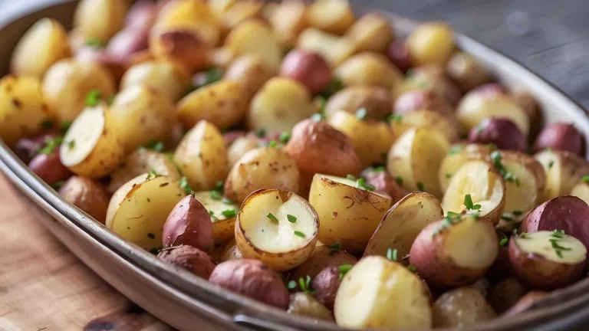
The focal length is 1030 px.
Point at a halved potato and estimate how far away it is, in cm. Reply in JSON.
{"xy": [347, 211], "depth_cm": 48.9}
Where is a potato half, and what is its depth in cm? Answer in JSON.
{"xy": [455, 250], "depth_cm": 44.0}
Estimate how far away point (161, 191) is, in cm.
51.0
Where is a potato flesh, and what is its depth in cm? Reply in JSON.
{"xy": [382, 297], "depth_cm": 42.3}
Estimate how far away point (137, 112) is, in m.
0.593
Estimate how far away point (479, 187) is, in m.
0.513
